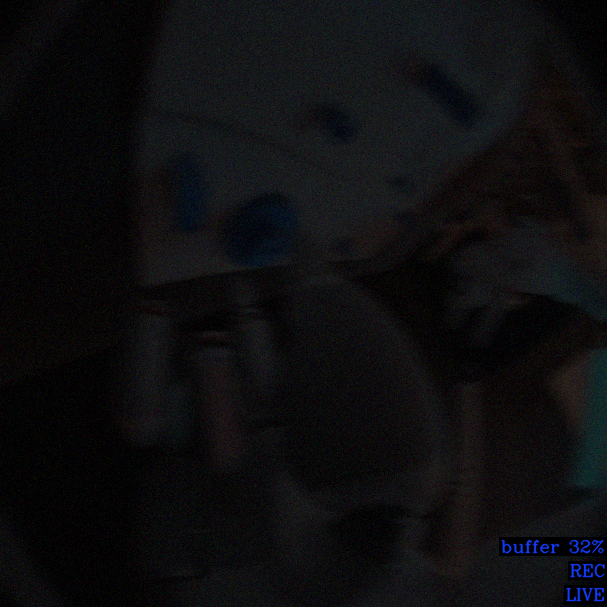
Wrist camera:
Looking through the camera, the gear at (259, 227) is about 126 millimeters away.
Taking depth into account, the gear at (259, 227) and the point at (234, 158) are 44 millimeters apart.
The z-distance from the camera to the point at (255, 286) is 246 millimeters.
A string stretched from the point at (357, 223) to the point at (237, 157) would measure 181 millimeters.
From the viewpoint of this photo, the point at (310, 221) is 182 millimeters away.
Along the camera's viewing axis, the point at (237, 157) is 88 millimeters out.
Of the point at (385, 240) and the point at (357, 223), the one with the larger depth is the point at (385, 240).
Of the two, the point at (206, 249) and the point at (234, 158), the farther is the point at (206, 249).
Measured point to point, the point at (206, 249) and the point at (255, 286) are 112 millimeters apart.
